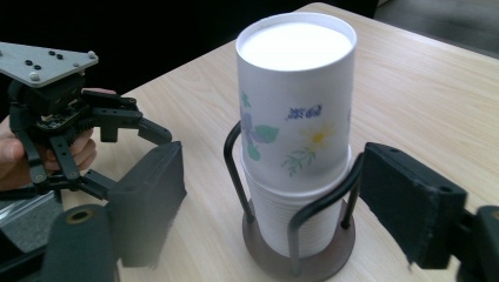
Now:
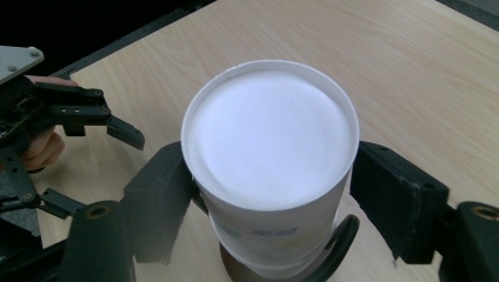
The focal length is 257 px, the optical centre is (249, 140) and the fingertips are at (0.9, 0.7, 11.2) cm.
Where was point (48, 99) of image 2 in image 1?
[92, 103]
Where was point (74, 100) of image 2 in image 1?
[112, 106]
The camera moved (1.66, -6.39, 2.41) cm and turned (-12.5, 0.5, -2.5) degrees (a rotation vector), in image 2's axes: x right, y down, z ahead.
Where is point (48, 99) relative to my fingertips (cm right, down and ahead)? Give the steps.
Match in image 1: (92, 103)
Lens distortion: small
Without the rotation = (92, 103) rotated by (12.5, -0.5, 2.5) degrees = (82, 35)
Disparity in y = 35 - 99 = -64 px
Pixels from centre = 35 - 140 = -105 px
Depth = (focal length * move down - pixels from centre * move ahead) / disparity = (257 * (-6.39) - (-105) * 2.41) / (-64) = (-1642.23 - (-253.05)) / (-64) = -1389.18 / (-64) = 21.7 cm
Right of the camera = (x - centre x) * depth / focal length = (48 - 249) * 21.7 / 257 = -17.0 cm
Down from the camera = (y - centre y) * depth / focal length = (99 - 140) * 21.7 / 257 = -3.5 cm
From the fingertips = (right, down, depth) - fingertips = (-17.0, -3.5, 21.7) - (0.9, 0.7, 11.2) = (-17.9, -4.2, 10.5) cm
Would closing now pinch that exact spot? no
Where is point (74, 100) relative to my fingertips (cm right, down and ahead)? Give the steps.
Match in image 1: (112, 106)
Lens distortion: small
Without the rotation = (112, 106) rotated by (12.5, -0.5, 2.5) degrees = (104, 39)
Disparity in y = 39 - 100 = -61 px
Pixels from centre = 39 - 140 = -101 px
Depth = (focal length * move down - pixels from centre * move ahead) / disparity = (257 * (-6.39) - (-101) * 2.41) / (-61) = (-1642.23 - (-243.41)) / (-61) = -1398.82 / (-61) = 22.9 cm
Right of the camera = (x - centre x) * depth / focal length = (74 - 249) * 22.9 / 257 = -15.6 cm
Down from the camera = (y - centre y) * depth / focal length = (100 - 140) * 22.9 / 257 = -3.6 cm
From the fingertips = (right, down, depth) - fingertips = (-15.6, -3.6, 22.9) - (0.9, 0.7, 11.2) = (-16.5, -4.3, 11.7) cm
Would closing now pinch that exact spot? no
